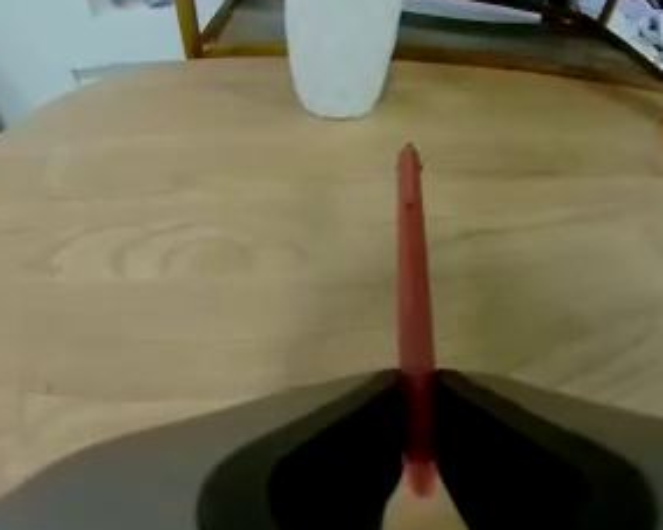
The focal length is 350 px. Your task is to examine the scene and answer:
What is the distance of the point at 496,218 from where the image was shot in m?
0.194

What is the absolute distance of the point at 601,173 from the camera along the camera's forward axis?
21.7 centimetres

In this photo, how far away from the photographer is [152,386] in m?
0.148

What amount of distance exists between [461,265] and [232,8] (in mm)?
427

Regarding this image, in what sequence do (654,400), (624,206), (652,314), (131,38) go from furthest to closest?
1. (131,38)
2. (624,206)
3. (652,314)
4. (654,400)

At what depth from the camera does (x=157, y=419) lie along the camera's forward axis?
14.1cm

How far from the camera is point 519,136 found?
23.9cm

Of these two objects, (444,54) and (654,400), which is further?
(444,54)

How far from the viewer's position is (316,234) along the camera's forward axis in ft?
0.621

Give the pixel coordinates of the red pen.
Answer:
(412,260)

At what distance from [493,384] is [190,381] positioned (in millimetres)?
119

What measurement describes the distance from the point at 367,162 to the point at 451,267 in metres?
0.090

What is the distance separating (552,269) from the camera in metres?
0.173

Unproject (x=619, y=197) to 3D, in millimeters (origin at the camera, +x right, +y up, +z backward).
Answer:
(212, 45, -203)

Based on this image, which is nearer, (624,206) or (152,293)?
(152,293)

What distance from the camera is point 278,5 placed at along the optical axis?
40.0 centimetres

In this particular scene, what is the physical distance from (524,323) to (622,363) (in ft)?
0.192

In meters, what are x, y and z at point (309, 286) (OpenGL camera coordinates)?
(-0.011, -0.010, -0.173)
